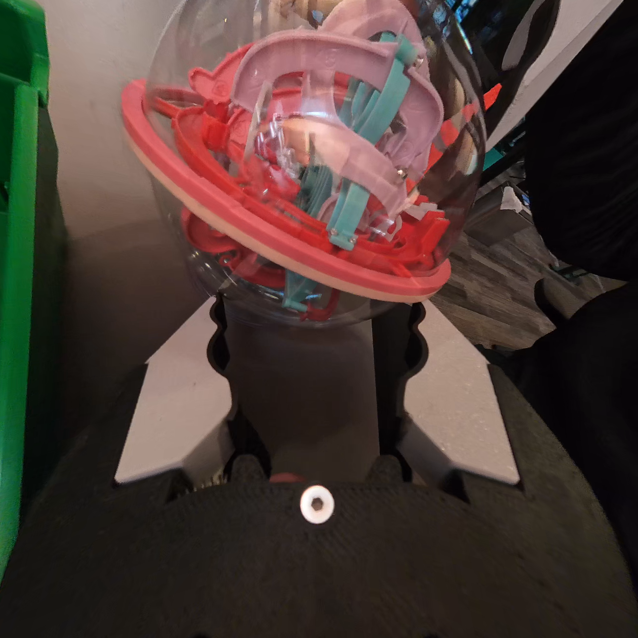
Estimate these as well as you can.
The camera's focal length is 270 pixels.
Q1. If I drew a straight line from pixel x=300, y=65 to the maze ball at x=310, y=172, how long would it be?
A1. It's about 3.0 cm.

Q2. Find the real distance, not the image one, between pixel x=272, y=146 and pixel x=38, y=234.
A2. Looks like 7.1 cm.

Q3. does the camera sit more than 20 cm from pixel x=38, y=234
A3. No.

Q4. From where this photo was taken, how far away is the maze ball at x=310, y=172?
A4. Roughly 8.1 cm.

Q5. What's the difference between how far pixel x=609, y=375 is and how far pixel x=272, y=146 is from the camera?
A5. Roughly 15.7 cm farther from the camera.

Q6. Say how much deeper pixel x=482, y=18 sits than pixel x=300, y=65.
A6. Just about 179.2 cm.

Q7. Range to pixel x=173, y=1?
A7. 26.2 cm.

